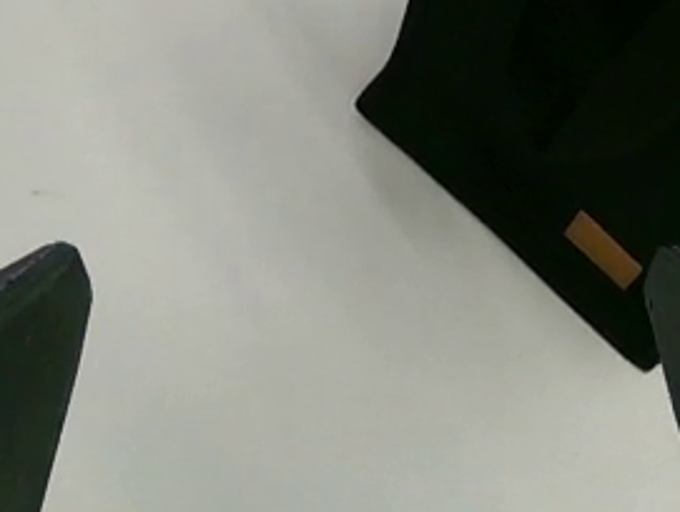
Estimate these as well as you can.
Say whether the spot at (214, 156) is located less than 40 cm from the camera that shot this.

no

The spot at (239, 294) is how far from the camera? Tell me briefly.

It's 56.4 cm away.

Depth estimate for the spot at (86, 199), please. Tell me briefly.

About 58.3 cm.

If you measured straight from the spot at (239, 294) to the spot at (214, 156) with a ruler, what would you get? Tell me briefly.

Roughly 10.1 cm.

